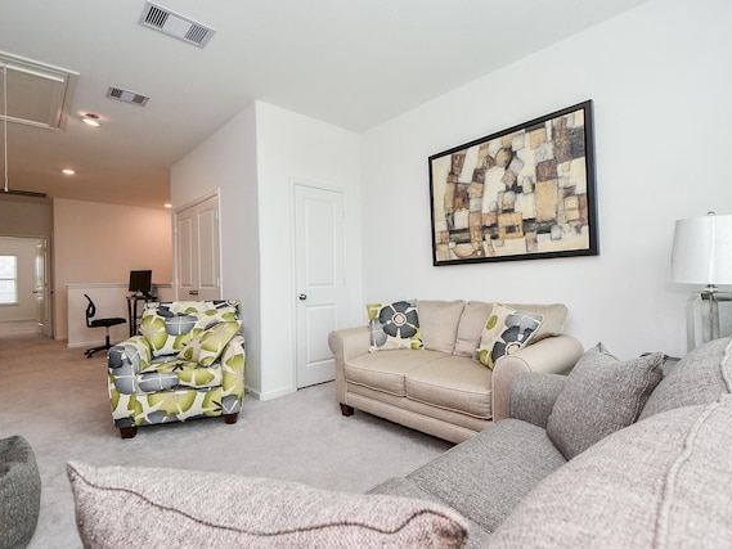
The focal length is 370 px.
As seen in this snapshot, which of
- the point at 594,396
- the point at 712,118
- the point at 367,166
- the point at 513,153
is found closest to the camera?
the point at 594,396

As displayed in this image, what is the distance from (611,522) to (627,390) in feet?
3.39

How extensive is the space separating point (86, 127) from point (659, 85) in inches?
192

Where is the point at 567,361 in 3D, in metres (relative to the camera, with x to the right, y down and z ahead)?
(1.18, 0.51, 2.19)

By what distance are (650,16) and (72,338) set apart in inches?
326

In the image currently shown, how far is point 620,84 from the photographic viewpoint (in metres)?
2.38

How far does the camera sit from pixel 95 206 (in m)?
6.87

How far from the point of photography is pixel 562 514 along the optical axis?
328 mm

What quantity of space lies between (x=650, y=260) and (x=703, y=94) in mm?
949

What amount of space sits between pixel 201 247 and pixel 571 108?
152 inches

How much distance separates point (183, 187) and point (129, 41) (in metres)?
2.36

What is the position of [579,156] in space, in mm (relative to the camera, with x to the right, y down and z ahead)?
(1424, -791, 2511)

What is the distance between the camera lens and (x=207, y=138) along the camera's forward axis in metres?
4.15

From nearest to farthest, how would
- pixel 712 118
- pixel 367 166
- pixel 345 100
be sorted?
pixel 712 118 → pixel 345 100 → pixel 367 166

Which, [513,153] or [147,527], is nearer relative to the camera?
[147,527]

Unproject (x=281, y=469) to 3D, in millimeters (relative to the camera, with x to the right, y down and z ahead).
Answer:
(-481, 1103, 2079)

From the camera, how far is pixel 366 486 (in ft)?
6.24

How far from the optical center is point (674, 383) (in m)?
0.93

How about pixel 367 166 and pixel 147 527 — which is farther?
pixel 367 166

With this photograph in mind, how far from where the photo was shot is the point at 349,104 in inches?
139

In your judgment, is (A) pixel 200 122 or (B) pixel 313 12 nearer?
(B) pixel 313 12

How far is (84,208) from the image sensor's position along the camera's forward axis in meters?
6.74

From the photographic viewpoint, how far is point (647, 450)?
1.39 ft
